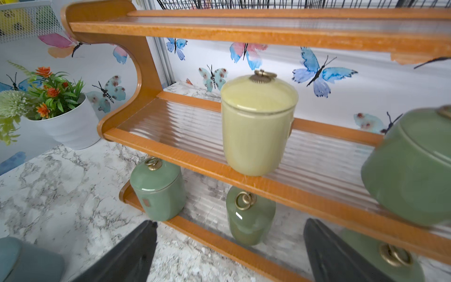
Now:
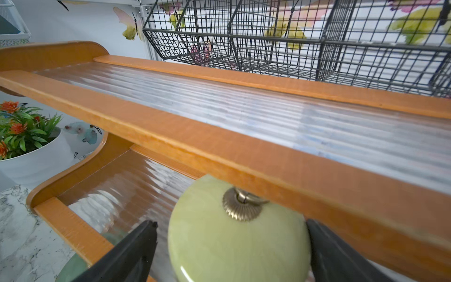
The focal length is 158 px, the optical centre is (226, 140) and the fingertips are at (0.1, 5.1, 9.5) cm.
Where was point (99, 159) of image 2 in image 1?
[137, 103]
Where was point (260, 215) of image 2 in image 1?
[271, 81]
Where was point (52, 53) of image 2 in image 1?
[101, 8]
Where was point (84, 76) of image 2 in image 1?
[128, 21]
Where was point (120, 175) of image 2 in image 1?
[153, 116]
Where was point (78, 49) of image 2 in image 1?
[116, 5]
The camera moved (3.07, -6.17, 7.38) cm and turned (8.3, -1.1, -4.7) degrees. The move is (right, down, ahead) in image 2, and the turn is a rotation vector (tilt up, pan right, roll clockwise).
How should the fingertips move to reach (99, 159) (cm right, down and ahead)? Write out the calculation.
Match in image 1: (137, 103)
Lens distortion: small
Without the rotation = (137, 103) rotated by (-8.3, 1.1, 4.7) degrees = (145, 120)
Parallax in x = 145 - 99 = 46 px
Pixels from centre = 145 - 226 = -81 px
Depth = (focal length · move right - pixels from centre · move ahead) / parallax = (158 · 3.07 - (-81) · 7.38) / 46 = (485.06 - (-597.78)) / 46 = 1082.84 / 46 = 23.5 cm
Right of the camera = (x - centre x) · depth / focal length = (99 - 226) · 23.5 / 158 = -18.9 cm
Down from the camera = (y - centre y) · depth / focal length = (159 - 140) · 23.5 / 158 = 2.8 cm
From the fingertips = (right, down, depth) - fingertips = (-18.9, 2.8, 23.5) - (0.1, 5.1, 9.5) = (-19.0, -2.3, 14.0) cm
Between the fingers? no
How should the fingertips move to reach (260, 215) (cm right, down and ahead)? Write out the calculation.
Match in image 1: (271, 81)
Lens distortion: small, but non-square pixels can throw off triangulation
Estimated depth ≈ 8.1 cm
Right of the camera ≈ 1.7 cm
Down from the camera ≈ 3.6 cm
From the fingertips = (right, down, depth) - fingertips = (1.7, 3.6, 8.1) - (0.1, 5.1, 9.5) = (1.6, -1.5, -1.4) cm
Between the fingers? no
